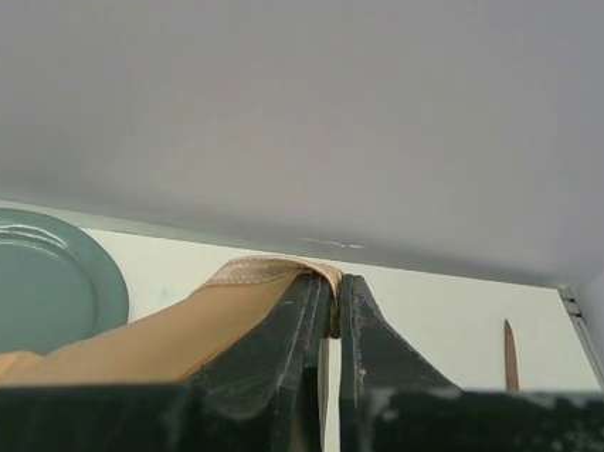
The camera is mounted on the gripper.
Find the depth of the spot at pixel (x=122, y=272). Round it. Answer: 25 inches
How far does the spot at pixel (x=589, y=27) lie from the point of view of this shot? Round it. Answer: 20 inches
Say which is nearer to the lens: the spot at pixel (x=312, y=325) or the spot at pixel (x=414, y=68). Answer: the spot at pixel (x=312, y=325)
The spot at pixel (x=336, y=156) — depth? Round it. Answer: 25 inches
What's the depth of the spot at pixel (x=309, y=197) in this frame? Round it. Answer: 27 inches
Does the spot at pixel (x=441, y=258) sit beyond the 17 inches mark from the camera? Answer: yes
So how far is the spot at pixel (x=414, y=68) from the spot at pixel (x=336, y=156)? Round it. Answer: 6 inches
